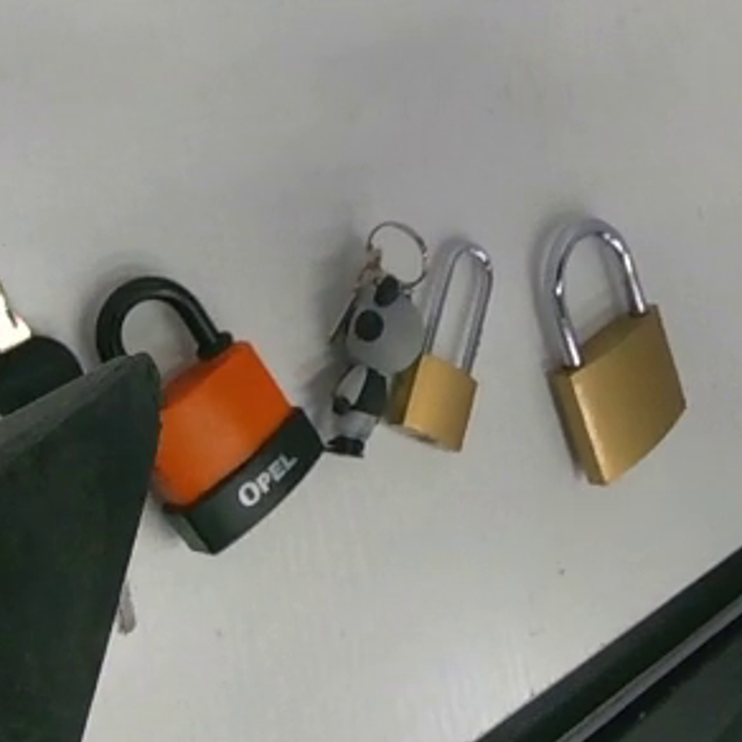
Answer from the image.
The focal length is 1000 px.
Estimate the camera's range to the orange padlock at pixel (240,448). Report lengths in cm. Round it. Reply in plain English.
Measured from the camera, the orange padlock at pixel (240,448) is 26 centimeters away.

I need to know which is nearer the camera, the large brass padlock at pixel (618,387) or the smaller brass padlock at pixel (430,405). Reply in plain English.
From the camera's viewpoint, the closer of the large brass padlock at pixel (618,387) and the smaller brass padlock at pixel (430,405) is the smaller brass padlock.

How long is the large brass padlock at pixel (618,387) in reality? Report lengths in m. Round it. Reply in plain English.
Taking its longest dimension, the large brass padlock at pixel (618,387) measures about 0.10 meters.

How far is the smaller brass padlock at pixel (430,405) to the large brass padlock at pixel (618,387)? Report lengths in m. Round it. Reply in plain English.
The large brass padlock at pixel (618,387) lies at a distance from the smaller brass padlock at pixel (430,405) of about 0.10 meters.

